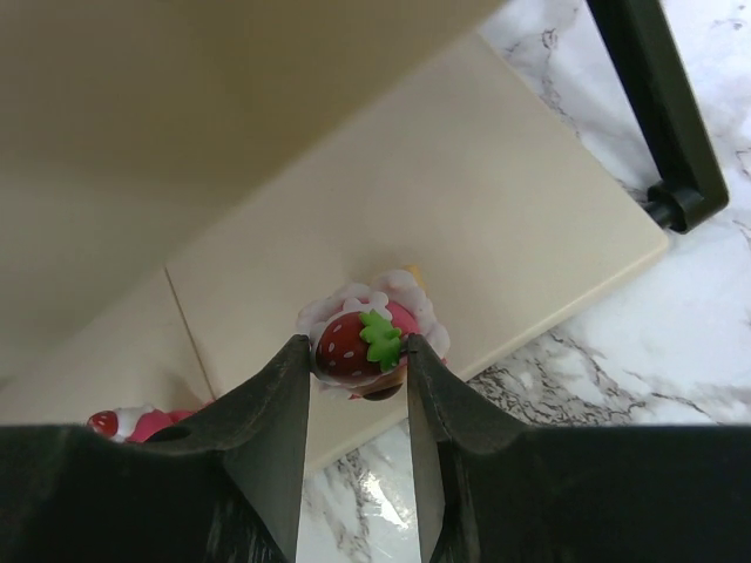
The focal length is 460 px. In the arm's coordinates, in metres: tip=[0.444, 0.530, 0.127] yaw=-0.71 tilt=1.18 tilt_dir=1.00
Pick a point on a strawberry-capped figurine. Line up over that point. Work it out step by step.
Strawberry-capped figurine: pixel (358, 327)
Spot straight below the gripper: (359, 344)
Error right in the picture ≈ 0.002 m
Error up in the picture ≈ 0.004 m
Picture right, in the arm's axes = (cos(yaw), sin(yaw)) = (cos(-0.71), sin(-0.71)) = (0.758, -0.652)
Picture up, in the arm's axes = (-sin(yaw), cos(yaw)) = (0.652, 0.758)
Move = error right × picture right + error up × picture up = 0.002 × (0.758, -0.652) + 0.004 × (0.652, 0.758) = (0.004, 0.002) m
Target = tip + move = (0.444, 0.530) + (0.004, 0.002) = (0.448, 0.532) m
Length of the move = √(0.004² + 0.002²) = 0.004 m
Lined up already (within 0.02 m)? 0.004 < 0.02, so yes
